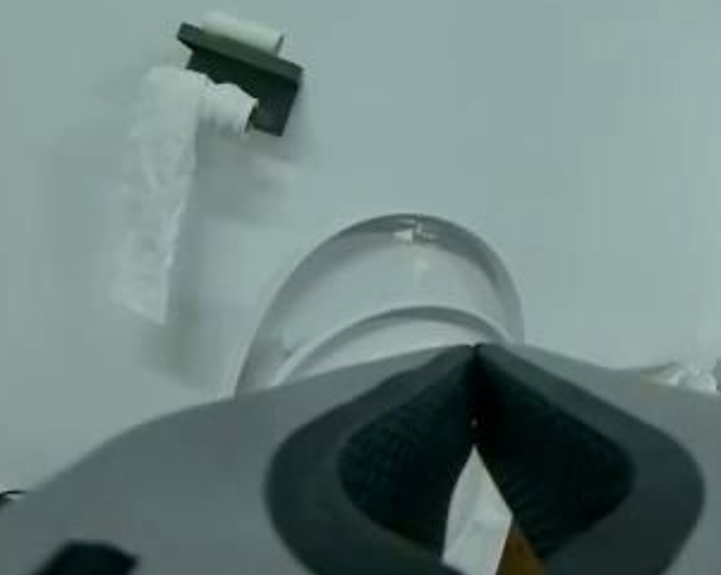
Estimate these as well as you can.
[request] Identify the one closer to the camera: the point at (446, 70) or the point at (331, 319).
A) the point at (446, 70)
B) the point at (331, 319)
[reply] B
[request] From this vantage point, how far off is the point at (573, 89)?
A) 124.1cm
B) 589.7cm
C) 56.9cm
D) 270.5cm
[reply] C
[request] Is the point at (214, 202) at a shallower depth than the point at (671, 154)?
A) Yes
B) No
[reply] A
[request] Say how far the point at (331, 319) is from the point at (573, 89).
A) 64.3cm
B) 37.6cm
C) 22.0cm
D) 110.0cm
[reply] A
